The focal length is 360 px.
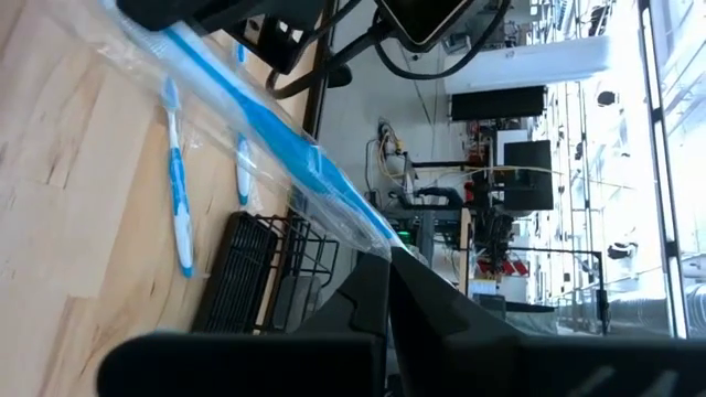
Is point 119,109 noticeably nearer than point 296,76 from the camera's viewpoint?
Yes

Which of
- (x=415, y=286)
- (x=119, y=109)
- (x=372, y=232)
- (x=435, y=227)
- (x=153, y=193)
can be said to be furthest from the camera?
(x=435, y=227)

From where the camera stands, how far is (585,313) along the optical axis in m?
3.531

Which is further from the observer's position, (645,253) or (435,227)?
(645,253)

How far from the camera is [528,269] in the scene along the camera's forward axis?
3.740m

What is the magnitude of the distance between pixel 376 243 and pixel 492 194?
3428mm

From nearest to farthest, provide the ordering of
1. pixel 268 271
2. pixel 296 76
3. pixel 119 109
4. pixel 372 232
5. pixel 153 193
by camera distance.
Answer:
pixel 372 232, pixel 119 109, pixel 153 193, pixel 268 271, pixel 296 76

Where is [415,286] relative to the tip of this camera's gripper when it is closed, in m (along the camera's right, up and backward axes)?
(0.003, 0.000, 0.032)

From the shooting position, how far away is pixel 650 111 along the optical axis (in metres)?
3.596

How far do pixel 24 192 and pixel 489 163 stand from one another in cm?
355.8

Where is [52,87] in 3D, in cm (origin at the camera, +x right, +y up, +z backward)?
(-19.9, 7.4, -23.5)

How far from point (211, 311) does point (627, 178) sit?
15.150 feet

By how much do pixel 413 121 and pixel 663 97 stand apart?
98.72 inches

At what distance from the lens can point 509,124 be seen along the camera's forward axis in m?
5.219

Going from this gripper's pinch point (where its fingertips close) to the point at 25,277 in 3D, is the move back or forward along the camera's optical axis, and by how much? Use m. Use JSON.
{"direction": "forward", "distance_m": 0.114}

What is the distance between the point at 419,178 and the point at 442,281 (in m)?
4.220

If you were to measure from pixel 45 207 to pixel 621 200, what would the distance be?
4679mm

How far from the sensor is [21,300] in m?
0.221

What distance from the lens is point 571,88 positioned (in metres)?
4.455

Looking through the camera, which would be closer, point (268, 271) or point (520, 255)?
point (268, 271)

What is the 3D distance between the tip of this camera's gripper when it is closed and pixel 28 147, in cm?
24.9

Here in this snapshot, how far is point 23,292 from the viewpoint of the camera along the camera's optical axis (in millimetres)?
222

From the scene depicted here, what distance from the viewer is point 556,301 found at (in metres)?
3.695

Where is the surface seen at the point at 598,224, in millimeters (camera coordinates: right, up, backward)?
(2648, -271, -3839)

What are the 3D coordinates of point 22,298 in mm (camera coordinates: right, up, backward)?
(-206, -62, -222)

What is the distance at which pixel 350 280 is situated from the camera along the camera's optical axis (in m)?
0.080

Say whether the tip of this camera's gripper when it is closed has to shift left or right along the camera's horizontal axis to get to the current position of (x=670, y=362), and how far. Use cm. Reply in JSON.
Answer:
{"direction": "right", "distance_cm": 2.1}
